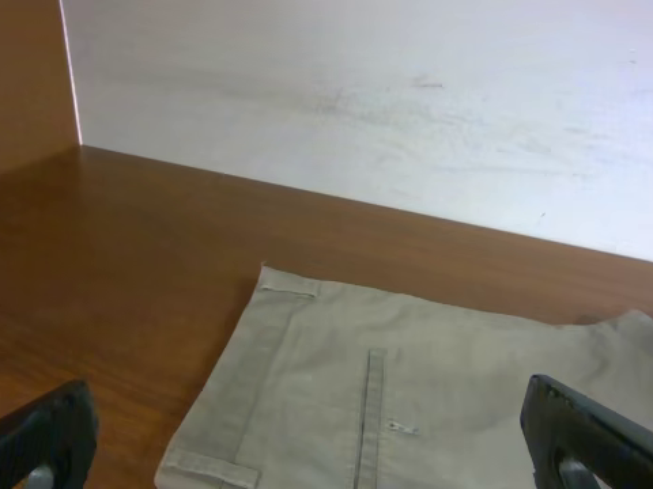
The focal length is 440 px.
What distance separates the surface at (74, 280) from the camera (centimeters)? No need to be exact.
40 cm
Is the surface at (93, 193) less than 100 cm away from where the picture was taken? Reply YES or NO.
YES
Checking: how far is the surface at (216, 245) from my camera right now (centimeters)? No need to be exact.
49 cm
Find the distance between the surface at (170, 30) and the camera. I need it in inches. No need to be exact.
24 in
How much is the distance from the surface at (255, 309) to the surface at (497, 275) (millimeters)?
281 mm
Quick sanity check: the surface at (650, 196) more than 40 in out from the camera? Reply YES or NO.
NO
